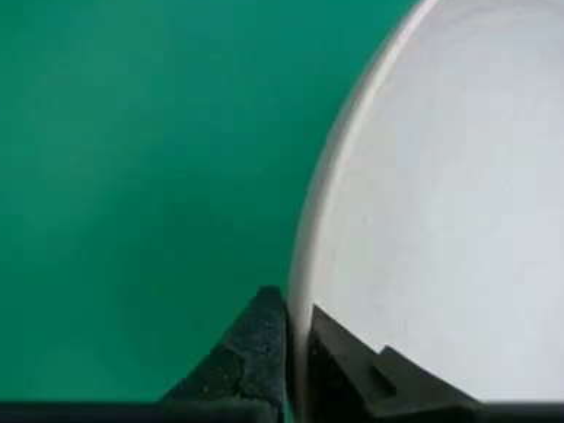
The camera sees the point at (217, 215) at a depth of 29.3 cm.
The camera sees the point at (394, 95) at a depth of 12.4 cm.
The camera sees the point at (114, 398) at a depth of 25.1 cm.
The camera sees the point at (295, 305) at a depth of 9.4 cm.
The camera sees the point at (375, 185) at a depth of 12.7 cm.
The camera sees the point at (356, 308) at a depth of 13.0 cm.
